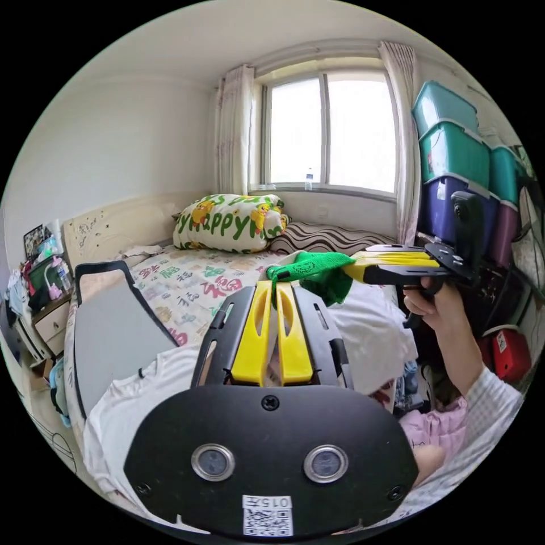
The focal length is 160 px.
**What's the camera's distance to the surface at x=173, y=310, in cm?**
roughly 62.5 centimetres

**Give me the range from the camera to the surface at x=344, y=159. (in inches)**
roughly 46.7 inches

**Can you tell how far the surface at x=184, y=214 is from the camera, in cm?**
roughly 130.9 centimetres

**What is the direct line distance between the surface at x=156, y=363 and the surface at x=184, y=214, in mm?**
roughly 1372 millimetres

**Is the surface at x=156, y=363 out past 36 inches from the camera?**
no

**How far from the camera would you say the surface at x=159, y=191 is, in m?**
roughly 1.427 metres

